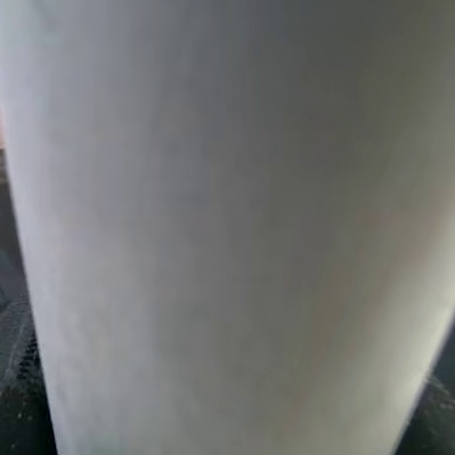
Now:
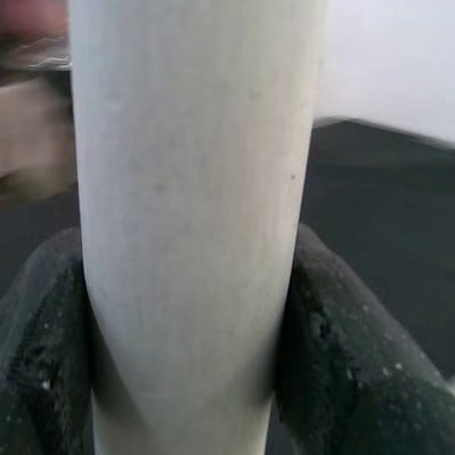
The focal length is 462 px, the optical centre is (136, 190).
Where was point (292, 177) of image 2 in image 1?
moved
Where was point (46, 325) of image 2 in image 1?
on the gripper
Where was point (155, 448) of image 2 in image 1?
out of view
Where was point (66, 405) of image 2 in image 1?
on the gripper
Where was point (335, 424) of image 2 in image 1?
on the gripper
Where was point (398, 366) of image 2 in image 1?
on the gripper
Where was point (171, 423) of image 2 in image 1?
out of view
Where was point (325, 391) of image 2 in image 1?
on the gripper
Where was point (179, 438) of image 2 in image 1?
out of view
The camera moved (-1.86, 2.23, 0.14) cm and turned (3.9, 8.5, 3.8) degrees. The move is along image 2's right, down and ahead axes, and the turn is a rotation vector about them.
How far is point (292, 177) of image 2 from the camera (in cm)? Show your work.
Same point in image 1: it moved, so can't triangulate
Estimated depth: about 6.1 cm
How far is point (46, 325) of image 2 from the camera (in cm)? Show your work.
Same point in image 1: it moves with the camera, so can't triangulate
Estimated depth: about 6.4 cm
